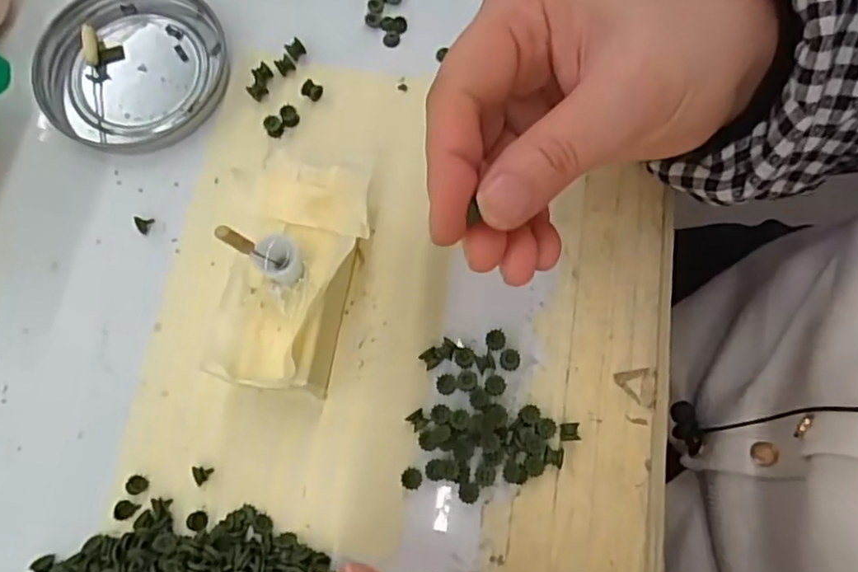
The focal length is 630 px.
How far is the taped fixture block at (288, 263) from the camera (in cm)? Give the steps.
Opposite edges: (303, 163), (263, 390)
True span ≈ 8.3 cm
Span in the image = √((303 - 263)² + (390 - 163)²) = 230 px
Distance = focal length · true span / span in the image = 630 · 8.3 / 230 = 22.7 cm
